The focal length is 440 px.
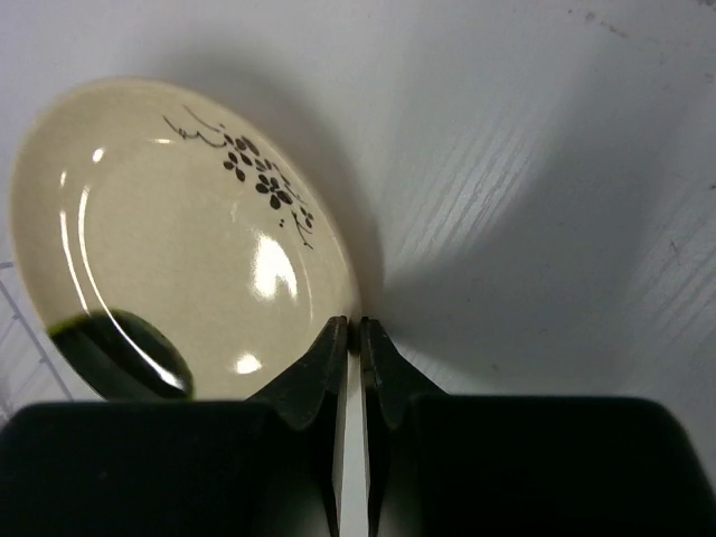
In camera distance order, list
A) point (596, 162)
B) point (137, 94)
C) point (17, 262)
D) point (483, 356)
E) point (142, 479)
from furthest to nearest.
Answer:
point (17, 262), point (137, 94), point (483, 356), point (596, 162), point (142, 479)

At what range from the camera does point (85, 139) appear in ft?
0.582

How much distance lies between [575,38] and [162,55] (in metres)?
0.145

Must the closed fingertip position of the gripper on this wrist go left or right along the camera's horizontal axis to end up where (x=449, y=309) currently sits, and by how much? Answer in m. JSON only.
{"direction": "right", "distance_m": 0.029}

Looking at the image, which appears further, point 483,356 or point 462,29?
point 483,356

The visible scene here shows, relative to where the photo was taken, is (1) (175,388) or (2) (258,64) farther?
(1) (175,388)

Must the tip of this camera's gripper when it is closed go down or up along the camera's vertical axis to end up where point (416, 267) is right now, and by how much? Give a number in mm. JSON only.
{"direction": "up", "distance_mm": 20}

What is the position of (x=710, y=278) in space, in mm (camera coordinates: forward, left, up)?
(100, -82, -3)

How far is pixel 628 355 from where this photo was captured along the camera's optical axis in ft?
0.371

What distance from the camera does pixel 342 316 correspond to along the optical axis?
147 mm

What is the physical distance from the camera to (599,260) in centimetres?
11.1

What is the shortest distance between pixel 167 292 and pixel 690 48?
0.187 metres

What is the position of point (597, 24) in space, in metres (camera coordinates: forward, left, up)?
(0.099, -0.055, 0.055)

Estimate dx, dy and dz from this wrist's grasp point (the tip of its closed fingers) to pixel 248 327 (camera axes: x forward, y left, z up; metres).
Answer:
(0.023, 0.041, -0.003)

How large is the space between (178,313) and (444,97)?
13.7 centimetres

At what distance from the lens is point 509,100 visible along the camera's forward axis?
4.40 inches

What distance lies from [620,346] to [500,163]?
57 millimetres

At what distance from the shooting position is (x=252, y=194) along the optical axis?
155 mm

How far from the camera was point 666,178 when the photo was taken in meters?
0.099

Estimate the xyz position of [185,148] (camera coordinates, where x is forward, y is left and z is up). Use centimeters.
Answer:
(16.2, 6.2, 4.4)

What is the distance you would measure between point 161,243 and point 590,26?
0.162 m

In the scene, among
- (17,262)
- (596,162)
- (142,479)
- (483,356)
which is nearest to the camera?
(142,479)

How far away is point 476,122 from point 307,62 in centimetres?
5.8

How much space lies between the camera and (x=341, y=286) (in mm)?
147

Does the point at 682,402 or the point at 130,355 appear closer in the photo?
the point at 682,402

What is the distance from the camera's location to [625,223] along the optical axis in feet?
0.347

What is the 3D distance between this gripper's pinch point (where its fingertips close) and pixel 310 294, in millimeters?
20
